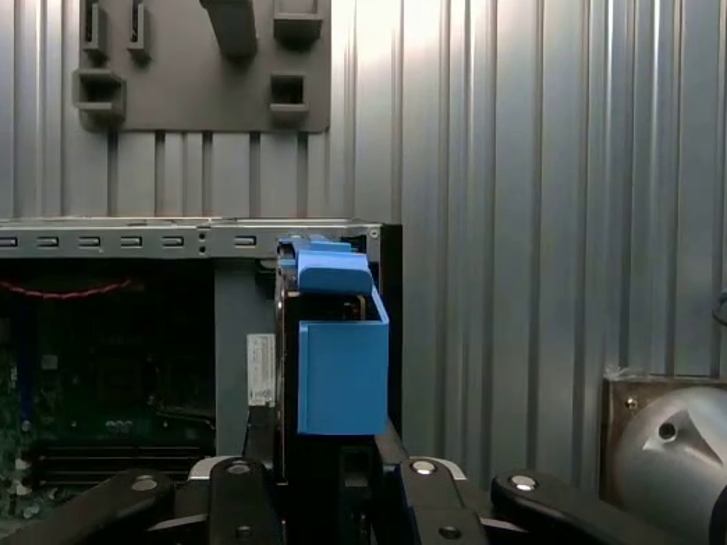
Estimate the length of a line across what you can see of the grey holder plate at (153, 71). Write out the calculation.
Real span ≈ 19.9 cm
Edge pixels: (83, 2), (330, 4)
Span in the image = √((330 − 83)² + (4 − 2)²) = 247 px
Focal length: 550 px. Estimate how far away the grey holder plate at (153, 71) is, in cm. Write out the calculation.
Distance = focal length × real span ÷ span in the image = 550 × 19.9 ÷ 247 = 44.3 cm
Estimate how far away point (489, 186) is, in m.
0.466
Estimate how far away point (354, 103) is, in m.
0.464
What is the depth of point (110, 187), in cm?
46.3
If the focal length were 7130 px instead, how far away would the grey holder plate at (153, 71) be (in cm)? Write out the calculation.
Distance = focal length × real span ÷ span in the image = 7130 × 19.9 ÷ 247 = 574.4 cm
